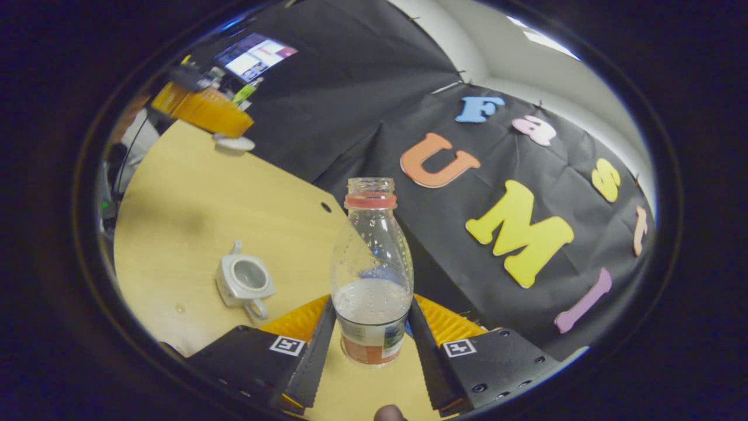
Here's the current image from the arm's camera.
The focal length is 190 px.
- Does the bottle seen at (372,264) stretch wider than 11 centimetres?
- no
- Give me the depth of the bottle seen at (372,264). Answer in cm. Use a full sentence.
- By my estimate, the bottle seen at (372,264) is 11.1 centimetres from the camera.
